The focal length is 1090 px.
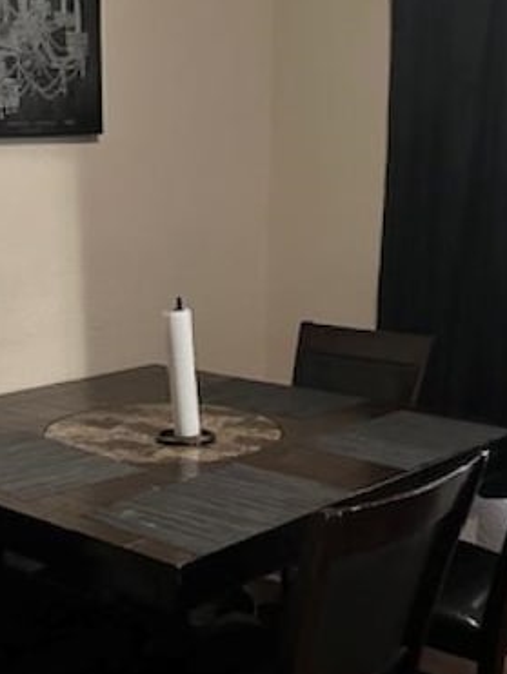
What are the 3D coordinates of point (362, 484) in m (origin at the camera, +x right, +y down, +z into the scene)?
(0.19, 0.26, 1.91)

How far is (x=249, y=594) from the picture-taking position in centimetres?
260

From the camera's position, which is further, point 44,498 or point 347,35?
point 347,35

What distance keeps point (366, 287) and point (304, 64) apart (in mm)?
687

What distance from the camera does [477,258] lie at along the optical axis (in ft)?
9.73

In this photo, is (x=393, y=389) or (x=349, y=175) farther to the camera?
(x=349, y=175)

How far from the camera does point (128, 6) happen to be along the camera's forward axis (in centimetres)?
291

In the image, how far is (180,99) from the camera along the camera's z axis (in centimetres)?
311

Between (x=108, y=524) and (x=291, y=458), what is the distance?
501mm

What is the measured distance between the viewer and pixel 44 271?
2.74 meters

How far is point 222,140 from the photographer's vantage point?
10.7 ft

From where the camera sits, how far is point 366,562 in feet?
4.94

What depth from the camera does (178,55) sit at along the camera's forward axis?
309cm

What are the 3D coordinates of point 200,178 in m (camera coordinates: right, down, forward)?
(-0.16, -0.45, 3.20)

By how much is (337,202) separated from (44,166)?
962 millimetres

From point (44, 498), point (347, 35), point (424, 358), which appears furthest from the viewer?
point (347, 35)

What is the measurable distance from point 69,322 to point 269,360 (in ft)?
2.90

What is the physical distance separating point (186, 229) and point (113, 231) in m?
0.30

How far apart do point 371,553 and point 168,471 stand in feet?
1.85

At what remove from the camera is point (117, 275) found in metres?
2.95

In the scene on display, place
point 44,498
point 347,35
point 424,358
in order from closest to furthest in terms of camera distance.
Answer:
point 44,498
point 424,358
point 347,35

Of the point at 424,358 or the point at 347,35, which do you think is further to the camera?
the point at 347,35

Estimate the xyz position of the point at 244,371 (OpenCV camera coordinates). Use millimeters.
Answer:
(-31, 113, 3467)
